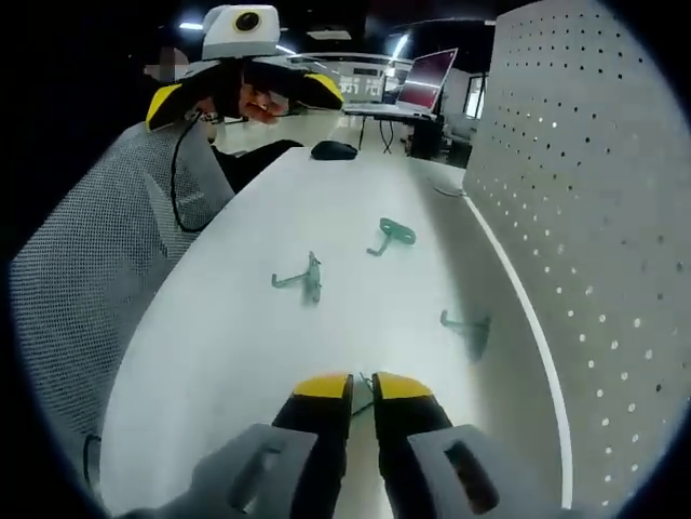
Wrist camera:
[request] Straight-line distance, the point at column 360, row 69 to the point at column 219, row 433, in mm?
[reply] 6470 millimeters
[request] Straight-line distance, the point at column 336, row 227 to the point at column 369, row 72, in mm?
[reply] 6196 millimeters
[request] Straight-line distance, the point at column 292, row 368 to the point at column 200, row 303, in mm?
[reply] 103 millimeters
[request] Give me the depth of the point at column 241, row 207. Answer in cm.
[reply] 28.1 centimeters
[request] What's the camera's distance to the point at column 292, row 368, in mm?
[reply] 137 millimeters
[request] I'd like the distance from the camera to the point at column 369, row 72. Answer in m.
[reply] 4.218 meters
